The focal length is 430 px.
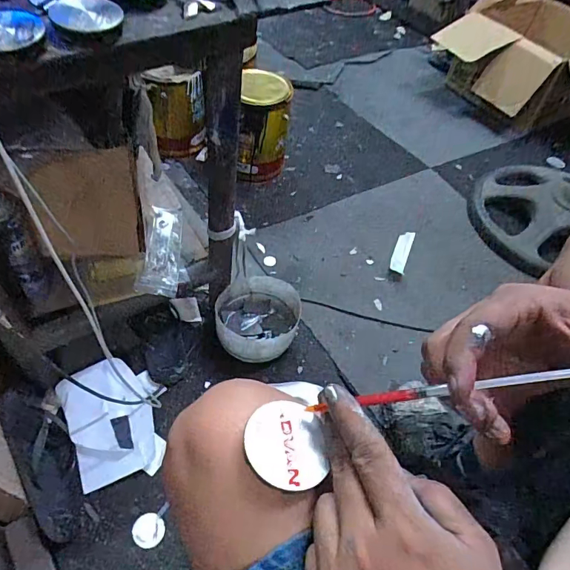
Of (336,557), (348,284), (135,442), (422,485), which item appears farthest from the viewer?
(348,284)

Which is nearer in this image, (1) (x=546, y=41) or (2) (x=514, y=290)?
(2) (x=514, y=290)

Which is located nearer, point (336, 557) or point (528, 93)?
point (336, 557)

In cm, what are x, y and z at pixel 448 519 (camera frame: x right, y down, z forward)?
(9.1, 13.2, 24.0)

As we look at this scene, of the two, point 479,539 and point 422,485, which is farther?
point 422,485

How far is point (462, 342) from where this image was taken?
0.827 feet

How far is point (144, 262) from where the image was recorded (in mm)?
722

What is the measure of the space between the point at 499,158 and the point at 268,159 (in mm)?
762

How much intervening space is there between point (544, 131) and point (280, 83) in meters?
0.867

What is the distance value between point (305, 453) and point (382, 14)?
2.108 m

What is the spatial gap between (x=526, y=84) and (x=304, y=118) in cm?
64.4

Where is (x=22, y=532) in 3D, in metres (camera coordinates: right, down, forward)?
(-0.364, 0.344, 0.536)

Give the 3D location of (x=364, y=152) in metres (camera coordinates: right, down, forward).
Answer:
(0.213, -0.361, 1.279)

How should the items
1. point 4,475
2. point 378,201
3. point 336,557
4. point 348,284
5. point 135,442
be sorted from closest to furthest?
point 336,557 → point 4,475 → point 135,442 → point 348,284 → point 378,201

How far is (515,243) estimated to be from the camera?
3.630 feet

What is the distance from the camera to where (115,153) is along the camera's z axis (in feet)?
1.877

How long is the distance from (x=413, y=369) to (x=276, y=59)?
1.228m

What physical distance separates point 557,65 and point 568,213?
20.16 inches

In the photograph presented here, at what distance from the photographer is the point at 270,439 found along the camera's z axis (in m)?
0.266

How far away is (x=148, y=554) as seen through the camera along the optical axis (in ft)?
1.919

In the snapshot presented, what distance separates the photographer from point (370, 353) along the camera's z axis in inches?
33.94

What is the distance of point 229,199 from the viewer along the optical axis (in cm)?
67.3

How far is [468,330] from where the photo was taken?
256 millimetres
